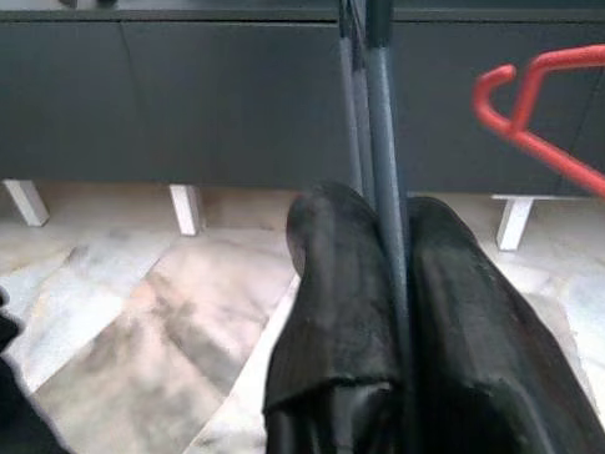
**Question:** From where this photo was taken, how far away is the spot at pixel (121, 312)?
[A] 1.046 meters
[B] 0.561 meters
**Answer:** A

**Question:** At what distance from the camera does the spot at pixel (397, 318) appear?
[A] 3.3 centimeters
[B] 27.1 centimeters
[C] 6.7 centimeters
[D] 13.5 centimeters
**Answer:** C

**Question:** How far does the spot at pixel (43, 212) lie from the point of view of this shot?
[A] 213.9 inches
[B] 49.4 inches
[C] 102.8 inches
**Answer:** B

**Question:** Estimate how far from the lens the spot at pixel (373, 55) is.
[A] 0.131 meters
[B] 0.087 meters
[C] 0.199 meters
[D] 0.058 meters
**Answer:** B

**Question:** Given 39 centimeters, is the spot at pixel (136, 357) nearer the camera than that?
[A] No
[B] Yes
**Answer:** A

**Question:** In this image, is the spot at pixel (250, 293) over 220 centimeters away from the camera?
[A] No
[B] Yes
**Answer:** A

